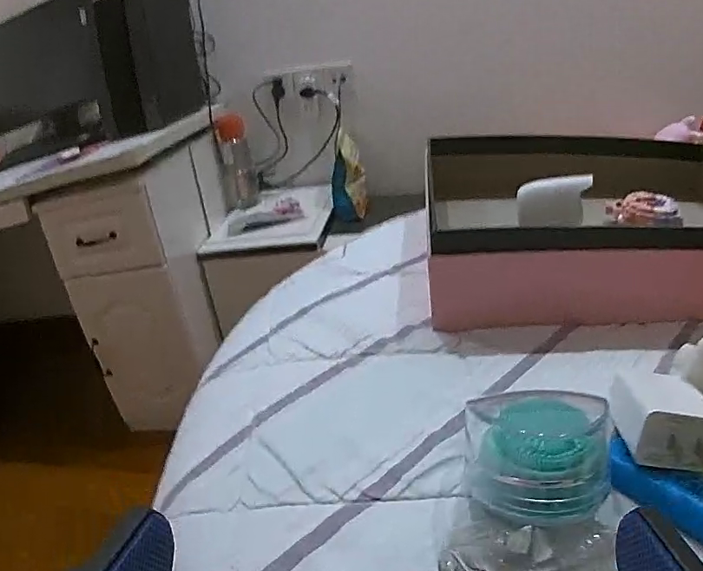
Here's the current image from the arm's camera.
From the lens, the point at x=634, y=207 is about 0.364 meters away.
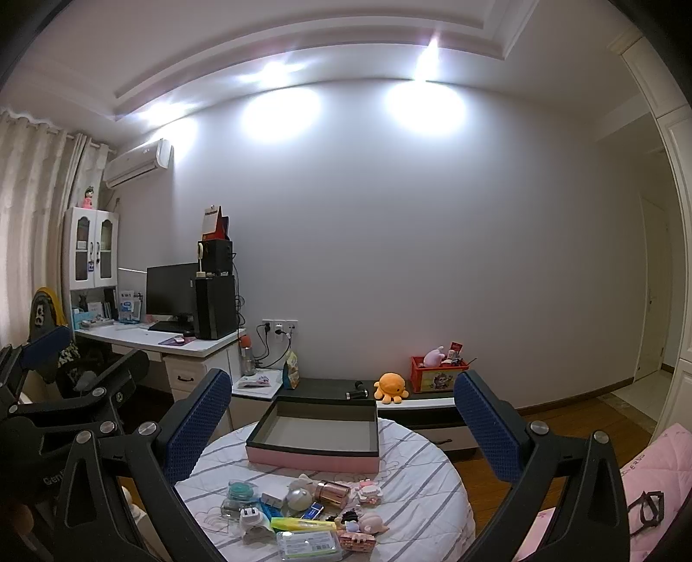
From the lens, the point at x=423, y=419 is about 1.264 meters away.
